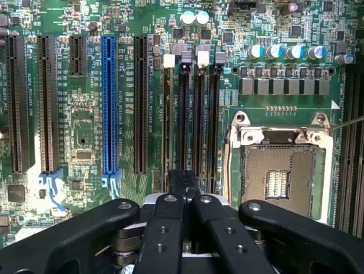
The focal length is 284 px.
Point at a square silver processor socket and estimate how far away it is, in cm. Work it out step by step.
Position in the image: (280, 176)
Edges: (241, 165), (332, 167)
Size in the image = sqrt((332 - 241)**2 + (167 - 165)**2) = 91 px
Actual size ~ 6.5 cm
Distance = focal length * actual size / size in the image = 284 * 6.5 / 91 = 20.3 cm
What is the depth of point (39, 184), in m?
0.181
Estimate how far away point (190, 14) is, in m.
0.180
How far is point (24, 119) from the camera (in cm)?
18.8
